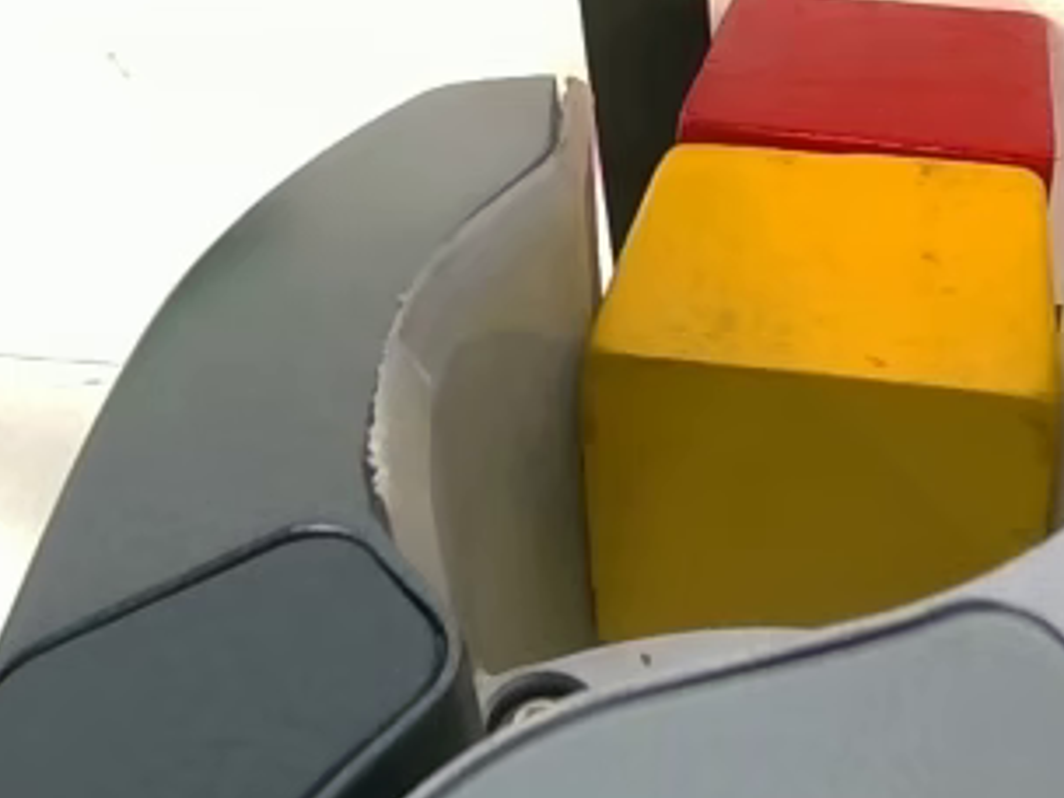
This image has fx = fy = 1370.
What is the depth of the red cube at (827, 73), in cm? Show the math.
True span ≈ 4.0 cm
Opposite edges: (704, 61), (1052, 97)
Span in the image = √((1052 - 704)² + (97 - 61)²) = 350 px
Depth = focal length · true span / span in the image = 1370 · 4.0 / 350 = 15.7 cm
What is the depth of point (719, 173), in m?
0.14
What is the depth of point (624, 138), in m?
0.20
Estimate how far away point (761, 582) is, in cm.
12.3
